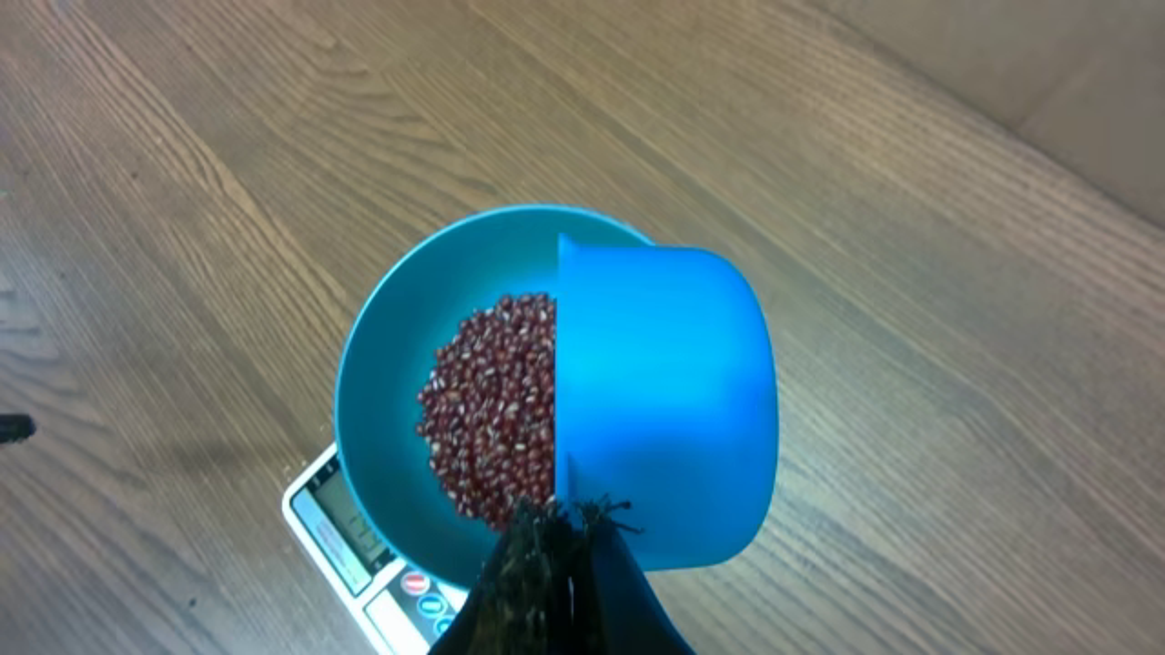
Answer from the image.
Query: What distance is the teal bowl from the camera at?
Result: From the lens, the teal bowl is about 29.2 centimetres away.
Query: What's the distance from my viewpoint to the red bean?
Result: Measured from the camera, the red bean is 28.6 centimetres away.
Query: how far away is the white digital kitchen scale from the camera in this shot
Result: The range from the camera to the white digital kitchen scale is 30.6 centimetres.
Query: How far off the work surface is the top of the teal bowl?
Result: Measured up from the work surface, the highest point of the teal bowl is at 9.9 centimetres.
